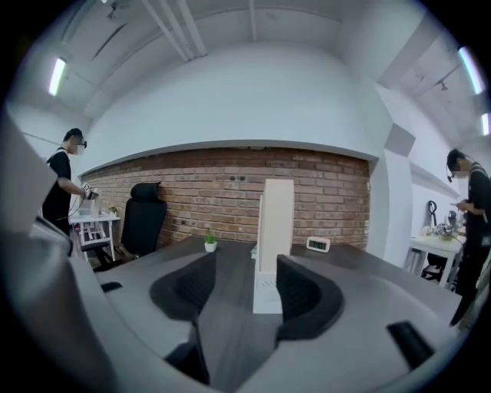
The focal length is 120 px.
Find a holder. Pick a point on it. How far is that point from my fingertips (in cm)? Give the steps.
Where the fingertips would meet: pixel (239, 251), depth: about 10.7 cm
Holder: pixel (269, 291), depth: about 20.9 cm
Forward = object depth - fingertip depth = 20.9 - 10.7 = 10.2 cm
Right of the fingertips: about 5.7 cm
Down from the fingertips: about 15.3 cm
Straight-line distance = sqrt(forward^2 + right^2 + down^2) = sqrt(10.2^2 + 5.7^2 + 15.3^2) = 19.3 cm
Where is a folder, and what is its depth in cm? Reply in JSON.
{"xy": [275, 219], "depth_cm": 21.7}
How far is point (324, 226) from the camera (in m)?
0.72
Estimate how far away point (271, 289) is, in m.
0.21
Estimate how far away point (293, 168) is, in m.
0.77
